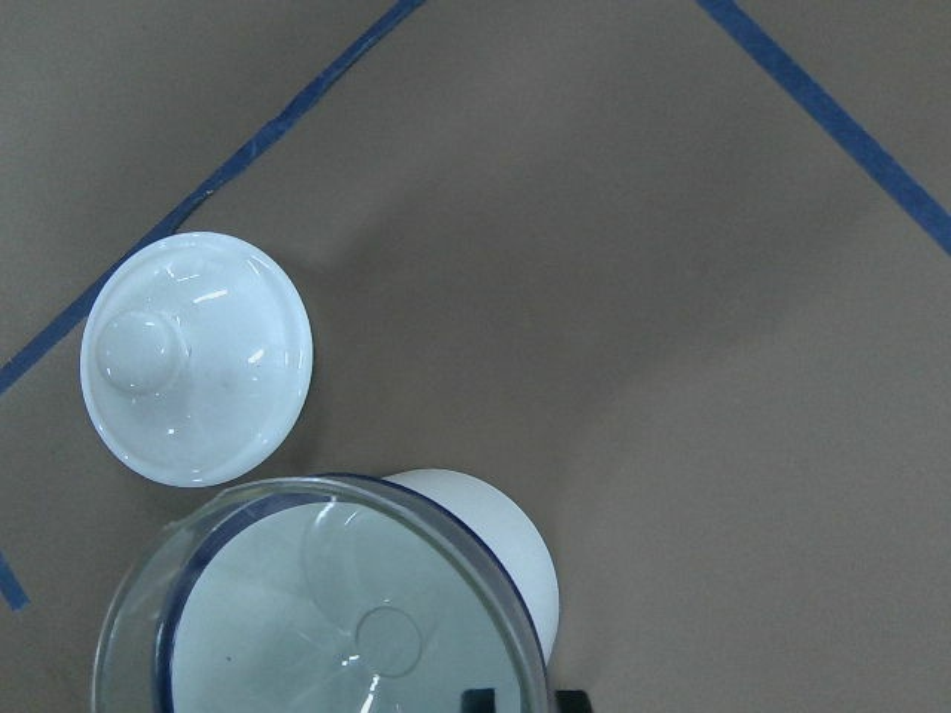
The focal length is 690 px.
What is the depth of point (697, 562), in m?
0.252
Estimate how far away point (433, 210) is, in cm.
28.5
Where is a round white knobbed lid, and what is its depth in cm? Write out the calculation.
Location: (196, 357)
Opposite edges: (196, 232), (196, 486)
Apparent span = 486 - 232 = 254 px
True span ≈ 10.4 cm
Depth = focal length · true span / apparent span = 690 · 10.4 / 254 = 28.3 cm
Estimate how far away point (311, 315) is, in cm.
29.3
